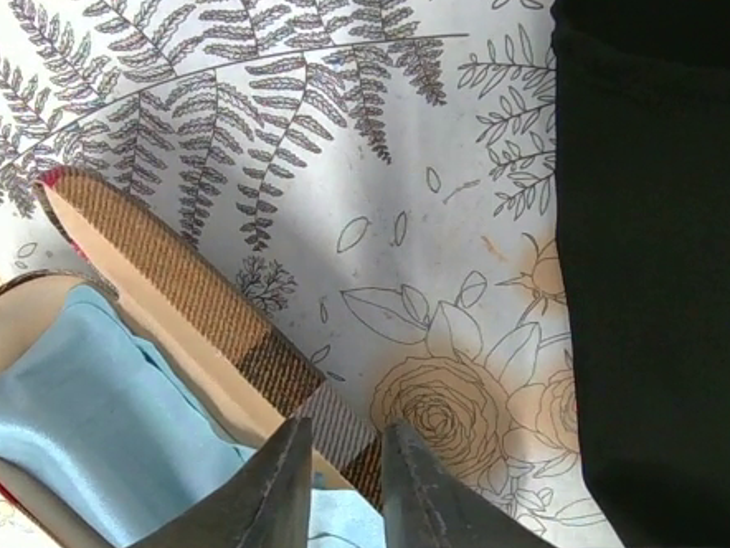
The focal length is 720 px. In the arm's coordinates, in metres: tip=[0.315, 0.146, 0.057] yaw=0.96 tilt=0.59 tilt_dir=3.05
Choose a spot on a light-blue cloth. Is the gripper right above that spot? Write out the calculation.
Light-blue cloth: pixel (86, 415)
Going straight down, the gripper lands at: (355, 413)
Gap right in the picture ≈ -0.084 m
Gap up in the picture ≈ -0.021 m
Picture right, in the arm's axes = (cos(yaw), sin(yaw)) = (cos(0.96), sin(0.96)) = (0.574, 0.819)
Picture up, in the arm's axes = (-sin(yaw), cos(yaw)) = (-0.819, 0.574)
Move = gap right × picture right + gap up × picture up = -0.084 × (0.574, 0.819) + (-0.021) × (-0.819, 0.574) = (-0.031, -0.081) m
Goal = tip + move = (0.315, 0.146) + (-0.031, -0.081) = (0.284, 0.065) m
Length of the move = √((-0.031)² + (-0.081)²) = 0.087 m
Lined up (within 0.02 m)? 0.087 ≥ 0.02, so no
